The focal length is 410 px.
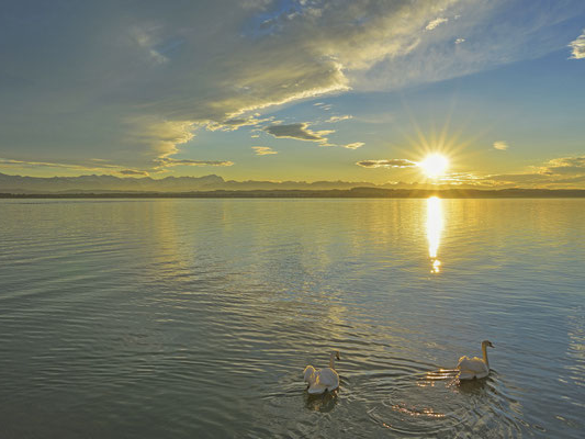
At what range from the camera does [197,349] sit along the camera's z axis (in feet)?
46.9

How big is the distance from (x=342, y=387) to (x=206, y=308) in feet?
31.3

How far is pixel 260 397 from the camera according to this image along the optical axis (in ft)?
36.0

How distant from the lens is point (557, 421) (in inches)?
396

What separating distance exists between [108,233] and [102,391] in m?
46.7

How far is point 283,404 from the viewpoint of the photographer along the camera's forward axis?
1069 cm

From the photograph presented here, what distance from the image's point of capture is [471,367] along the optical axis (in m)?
12.0

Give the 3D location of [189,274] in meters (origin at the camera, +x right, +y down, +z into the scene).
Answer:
(-6.93, 3.74, 27.30)

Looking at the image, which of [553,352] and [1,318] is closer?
[553,352]

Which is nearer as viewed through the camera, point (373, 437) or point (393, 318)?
point (373, 437)

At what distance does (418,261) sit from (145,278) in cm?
2104

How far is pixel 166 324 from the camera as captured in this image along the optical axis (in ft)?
55.8

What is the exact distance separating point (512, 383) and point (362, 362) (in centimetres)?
438

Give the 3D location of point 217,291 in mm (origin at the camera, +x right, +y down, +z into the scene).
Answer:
(-4187, 4046, 22793)

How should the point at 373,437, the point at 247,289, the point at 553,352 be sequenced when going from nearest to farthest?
the point at 373,437
the point at 553,352
the point at 247,289

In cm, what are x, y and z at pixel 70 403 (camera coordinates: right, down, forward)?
(-576, 478, 1054)

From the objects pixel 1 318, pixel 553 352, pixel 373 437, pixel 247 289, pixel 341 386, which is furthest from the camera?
pixel 247 289

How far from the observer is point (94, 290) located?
74.9ft

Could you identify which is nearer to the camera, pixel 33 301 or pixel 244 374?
pixel 244 374

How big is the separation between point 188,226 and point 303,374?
181ft

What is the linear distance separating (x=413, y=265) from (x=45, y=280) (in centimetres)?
2554

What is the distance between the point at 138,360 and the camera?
43.6ft

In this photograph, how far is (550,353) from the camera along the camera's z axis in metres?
14.3
